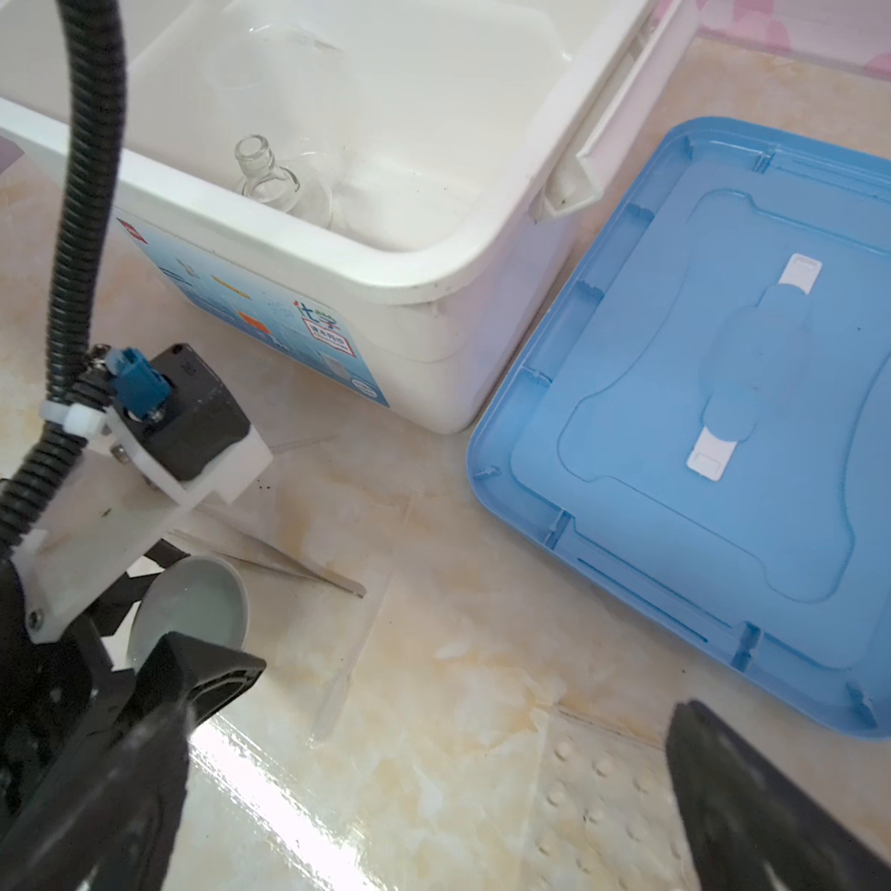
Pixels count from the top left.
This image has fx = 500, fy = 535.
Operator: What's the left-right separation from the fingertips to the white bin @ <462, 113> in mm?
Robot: 30 mm right
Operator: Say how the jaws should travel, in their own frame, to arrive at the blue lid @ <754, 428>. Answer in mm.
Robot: 193 mm right; 34 mm down; 199 mm forward
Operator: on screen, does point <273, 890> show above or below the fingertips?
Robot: below
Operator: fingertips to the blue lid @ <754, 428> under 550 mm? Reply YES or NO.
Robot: YES
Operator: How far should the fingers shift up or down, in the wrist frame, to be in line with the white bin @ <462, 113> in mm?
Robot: 126 mm up
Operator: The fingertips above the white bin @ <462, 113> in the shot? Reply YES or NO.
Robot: NO
